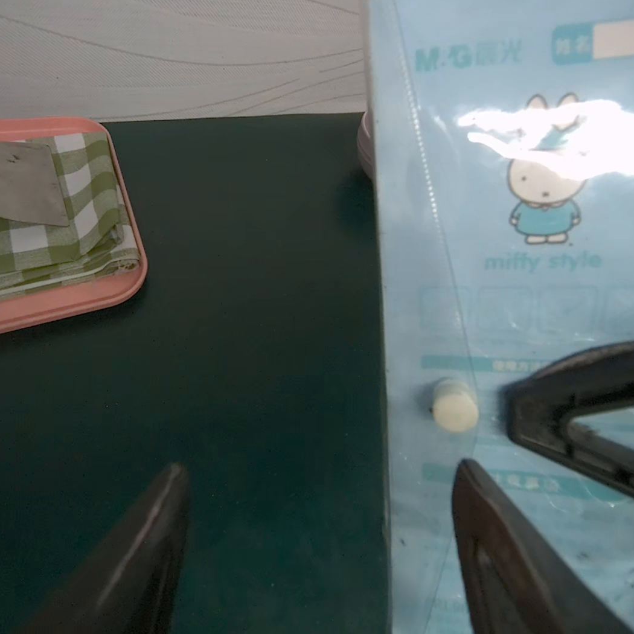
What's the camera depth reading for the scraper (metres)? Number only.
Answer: 0.33
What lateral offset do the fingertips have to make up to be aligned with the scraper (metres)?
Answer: left: 0.26
